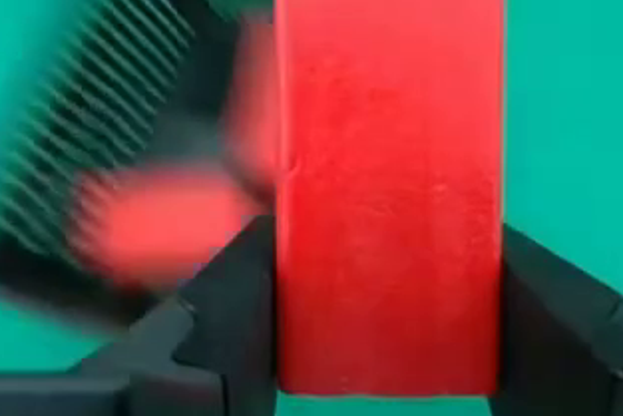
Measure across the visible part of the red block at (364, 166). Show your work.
True size ≈ 2.8 cm
Opposite edges: (279, 166), (500, 166)
Size in the image = 500 - 279 = 221 px
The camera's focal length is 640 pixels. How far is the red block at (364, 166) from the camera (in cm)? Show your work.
Distance from the camera = focal length · true size / size in the image = 640 · 2.8 / 221 = 8.1 cm
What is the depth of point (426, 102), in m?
0.082
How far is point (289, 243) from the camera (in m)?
0.083
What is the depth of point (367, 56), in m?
0.082
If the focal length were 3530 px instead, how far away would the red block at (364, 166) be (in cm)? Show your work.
Distance from the camera = focal length · true size / size in the image = 3530 · 2.8 / 221 = 44.7 cm
